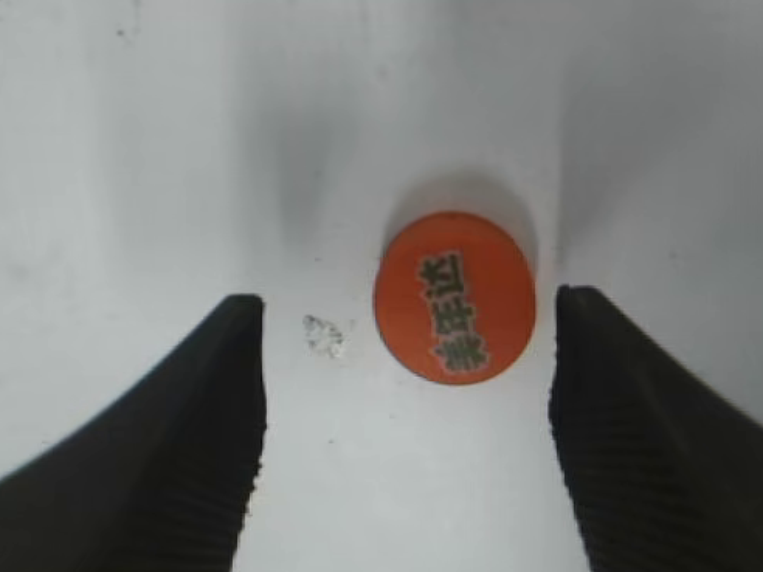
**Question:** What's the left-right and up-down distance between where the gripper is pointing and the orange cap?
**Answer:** 0.3 in to the right, 0.1 in up

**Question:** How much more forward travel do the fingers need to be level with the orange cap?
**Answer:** 0.4 in

